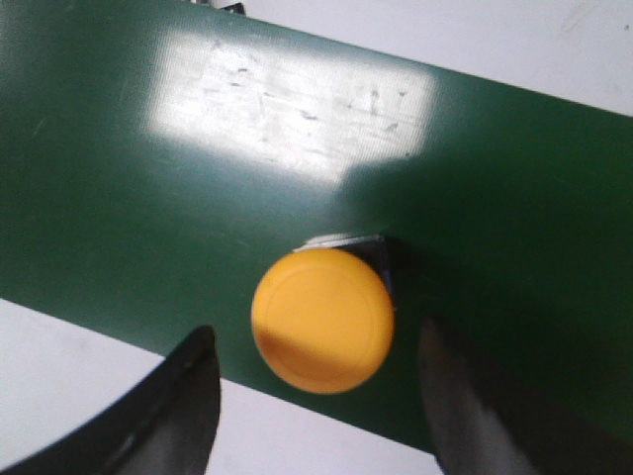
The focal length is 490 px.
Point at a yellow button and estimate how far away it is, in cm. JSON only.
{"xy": [321, 304], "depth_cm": 11.7}
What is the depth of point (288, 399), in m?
0.21
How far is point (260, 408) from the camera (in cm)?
28.7
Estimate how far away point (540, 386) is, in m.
0.19
